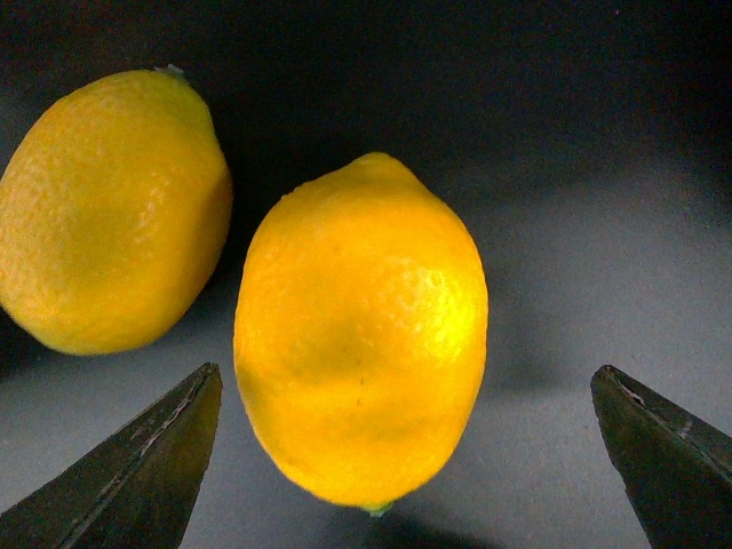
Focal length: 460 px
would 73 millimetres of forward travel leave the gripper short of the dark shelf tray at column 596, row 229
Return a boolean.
False
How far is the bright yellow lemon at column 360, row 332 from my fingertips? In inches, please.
0.7 inches.
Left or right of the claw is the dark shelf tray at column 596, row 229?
Right.
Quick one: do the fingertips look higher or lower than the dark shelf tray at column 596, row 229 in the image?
Lower.
